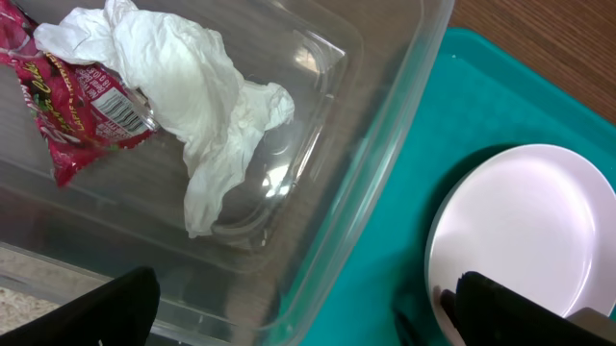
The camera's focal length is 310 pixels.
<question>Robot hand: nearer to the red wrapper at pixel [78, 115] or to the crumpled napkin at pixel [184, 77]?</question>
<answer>The crumpled napkin.</answer>
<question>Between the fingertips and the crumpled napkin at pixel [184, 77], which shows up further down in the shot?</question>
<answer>The fingertips.</answer>
